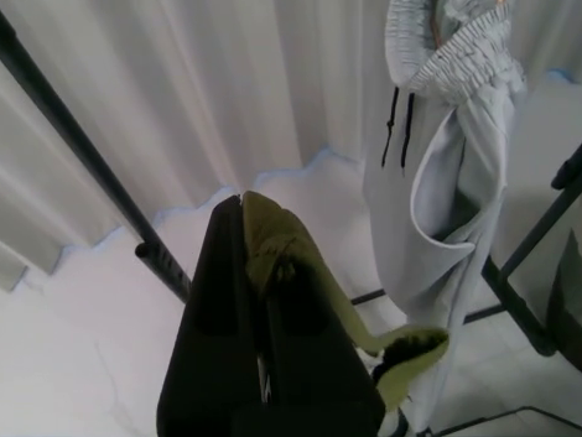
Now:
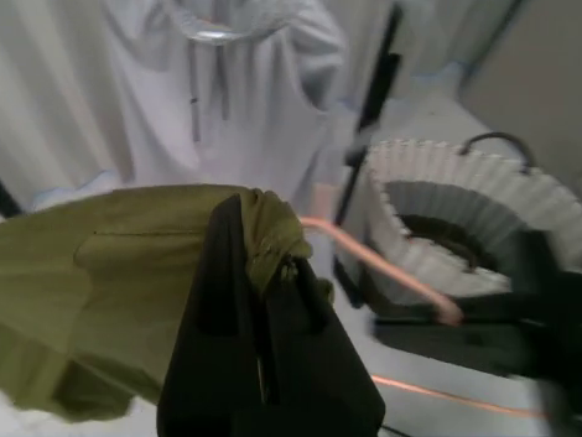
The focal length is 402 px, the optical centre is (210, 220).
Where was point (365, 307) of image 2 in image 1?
[559, 355]
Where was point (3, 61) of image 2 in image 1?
[129, 86]
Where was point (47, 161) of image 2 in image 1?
[167, 182]
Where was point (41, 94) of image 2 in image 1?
[165, 116]
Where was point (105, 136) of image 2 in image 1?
[228, 154]
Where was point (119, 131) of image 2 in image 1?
[242, 147]
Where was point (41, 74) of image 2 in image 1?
[166, 96]
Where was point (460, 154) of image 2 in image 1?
out of view
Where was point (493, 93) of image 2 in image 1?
out of view
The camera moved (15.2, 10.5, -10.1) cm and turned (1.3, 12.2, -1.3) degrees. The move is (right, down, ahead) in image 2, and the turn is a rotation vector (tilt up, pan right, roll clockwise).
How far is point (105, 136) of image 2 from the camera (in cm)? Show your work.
Same point in image 1: (228, 154)
Lens distortion: small
Without the rotation = (228, 154) rotated by (-1.3, -12.2, 1.3) degrees = (143, 162)
Parallax in x = 143 - 105 = 38 px
Pixels from centre = 143 - 210 = -67 px
Depth = (focal length * move right - pixels from centre * move ahead) / parallax = (402 * 15.2 - (-67) * (-10.1)) / 38 = (6110.4 - 676.7) / 38 = 5433.7 / 38 = 143.0 cm
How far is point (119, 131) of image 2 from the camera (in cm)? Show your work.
Same point in image 1: (242, 147)
Lens distortion: small
Without the rotation = (242, 147) rotated by (-1.3, -12.2, 1.3) degrees = (158, 156)
Parallax in x = 158 - 119 = 39 px
Pixels from centre = 158 - 210 = -52 px
Depth = (focal length * move right - pixels from centre * move ahead) / parallax = (402 * 15.2 - (-52) * (-10.1)) / 39 = (6110.4 - 525.2) / 39 = 5585.2 / 39 = 143.2 cm
